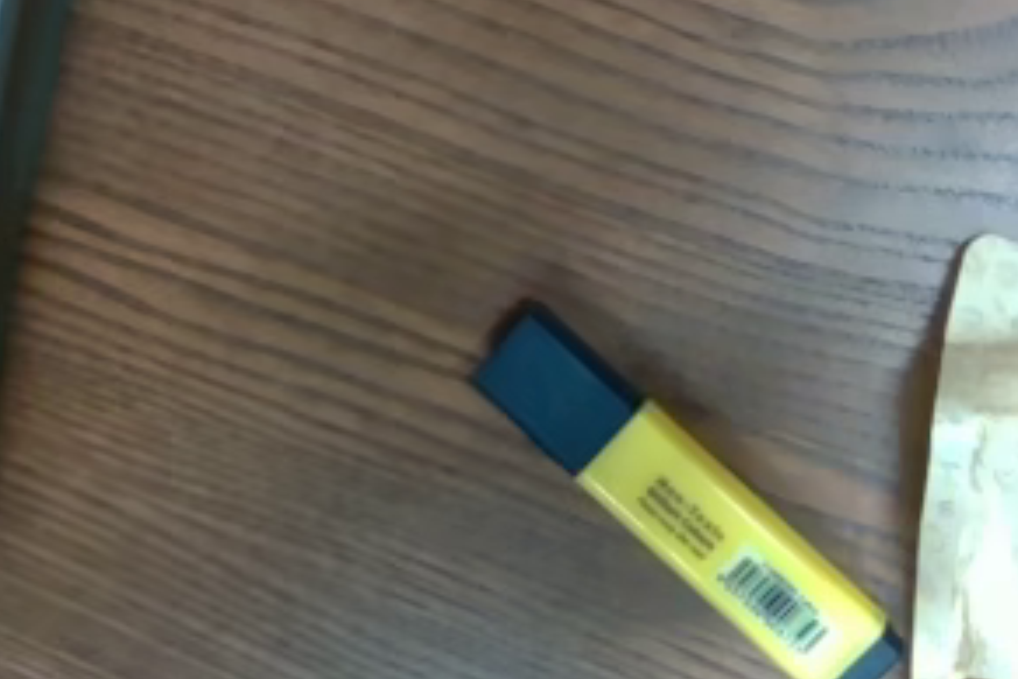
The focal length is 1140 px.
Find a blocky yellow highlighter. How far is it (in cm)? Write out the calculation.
Pixel: (568, 400)
Edges: (651, 549), (724, 469)
Size in pixels = √((724 − 651)² + (549 − 469)²) = 108 px
True size ≈ 2.4 cm
Distance = focal length × true size ÷ size in pixels = 1140 × 2.4 ÷ 108 = 25.3 cm
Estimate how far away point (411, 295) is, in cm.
26.8
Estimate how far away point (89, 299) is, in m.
0.28
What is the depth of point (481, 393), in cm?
25.4
